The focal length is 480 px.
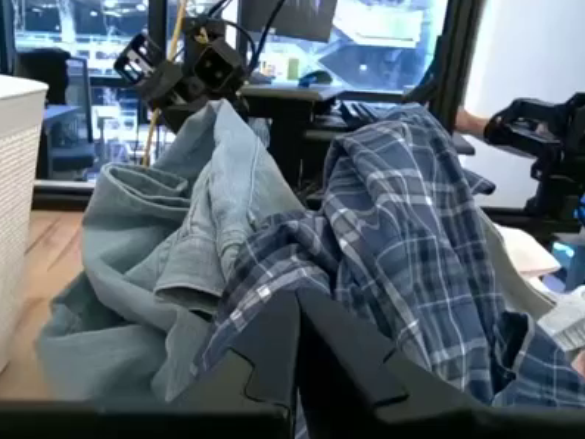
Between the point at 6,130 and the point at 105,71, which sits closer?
the point at 6,130

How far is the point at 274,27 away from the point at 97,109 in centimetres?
217.5

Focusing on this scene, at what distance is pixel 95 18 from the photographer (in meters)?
2.88

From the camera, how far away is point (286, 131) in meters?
1.03

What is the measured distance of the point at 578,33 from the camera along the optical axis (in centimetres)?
292.6

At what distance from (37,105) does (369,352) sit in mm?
307

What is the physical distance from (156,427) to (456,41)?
0.80m

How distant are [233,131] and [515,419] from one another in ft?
1.16

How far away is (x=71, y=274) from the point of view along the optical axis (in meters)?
0.51

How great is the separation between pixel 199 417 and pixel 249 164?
1.042ft

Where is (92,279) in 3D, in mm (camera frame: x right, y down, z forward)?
(-148, 44, 336)

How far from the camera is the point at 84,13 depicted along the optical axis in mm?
2866

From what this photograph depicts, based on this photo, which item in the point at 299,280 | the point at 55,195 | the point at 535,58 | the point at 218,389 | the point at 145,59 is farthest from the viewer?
the point at 535,58

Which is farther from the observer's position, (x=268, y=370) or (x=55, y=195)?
(x=55, y=195)

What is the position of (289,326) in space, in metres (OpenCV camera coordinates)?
(-0.001, 0.019, 0.083)

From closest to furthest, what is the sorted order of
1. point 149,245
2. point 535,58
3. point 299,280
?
point 299,280 → point 149,245 → point 535,58

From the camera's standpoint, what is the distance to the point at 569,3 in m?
2.88

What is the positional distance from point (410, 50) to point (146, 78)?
2899mm

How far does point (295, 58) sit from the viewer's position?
2.89 meters

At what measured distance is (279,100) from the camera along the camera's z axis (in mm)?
1016

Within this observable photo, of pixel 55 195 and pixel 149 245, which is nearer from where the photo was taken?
pixel 149 245

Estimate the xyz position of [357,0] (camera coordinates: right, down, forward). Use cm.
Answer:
(38.9, -135.1, 302.3)

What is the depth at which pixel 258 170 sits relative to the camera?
0.35 m
